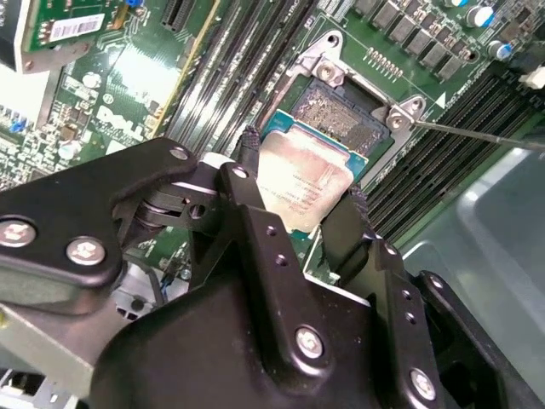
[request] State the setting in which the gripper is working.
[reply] Inside an open computer
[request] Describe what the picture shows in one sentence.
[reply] A black robotic gripper holds a metal-topped processor near an open socket on a green circuit board.
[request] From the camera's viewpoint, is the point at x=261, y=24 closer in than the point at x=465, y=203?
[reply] yes
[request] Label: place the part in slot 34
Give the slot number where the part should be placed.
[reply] Slot 34
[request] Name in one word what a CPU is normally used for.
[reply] Computing
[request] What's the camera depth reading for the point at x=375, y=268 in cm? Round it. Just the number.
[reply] 11
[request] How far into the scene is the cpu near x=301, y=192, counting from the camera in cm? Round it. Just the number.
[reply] 15
